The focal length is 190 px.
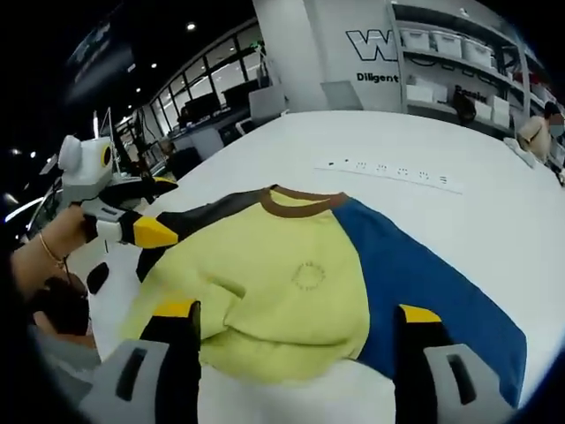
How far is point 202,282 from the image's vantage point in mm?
201

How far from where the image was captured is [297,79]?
6.025 feet

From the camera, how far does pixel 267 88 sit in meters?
1.793

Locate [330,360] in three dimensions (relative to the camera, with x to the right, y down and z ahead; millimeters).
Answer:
(30, 114, 118)

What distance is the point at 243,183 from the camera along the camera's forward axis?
384mm

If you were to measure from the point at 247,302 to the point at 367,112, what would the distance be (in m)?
0.871

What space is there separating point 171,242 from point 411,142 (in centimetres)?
54.5

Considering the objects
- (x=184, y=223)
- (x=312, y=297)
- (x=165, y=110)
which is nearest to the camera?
(x=312, y=297)

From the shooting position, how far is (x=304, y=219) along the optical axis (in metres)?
0.249

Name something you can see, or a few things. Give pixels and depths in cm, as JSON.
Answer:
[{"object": "dark sleeve", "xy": [207, 212], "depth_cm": 31.7}, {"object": "white power strip", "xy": [388, 172], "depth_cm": 30.4}]

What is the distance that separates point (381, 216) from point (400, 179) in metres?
0.117

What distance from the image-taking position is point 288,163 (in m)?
0.406

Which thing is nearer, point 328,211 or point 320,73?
point 328,211

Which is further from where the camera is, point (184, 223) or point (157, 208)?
point (157, 208)

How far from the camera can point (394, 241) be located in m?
0.192

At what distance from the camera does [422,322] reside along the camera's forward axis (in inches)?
2.68

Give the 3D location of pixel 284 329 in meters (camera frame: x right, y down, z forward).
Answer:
(-0.007, 0.094, 0.141)

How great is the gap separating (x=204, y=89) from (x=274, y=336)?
4.819 metres
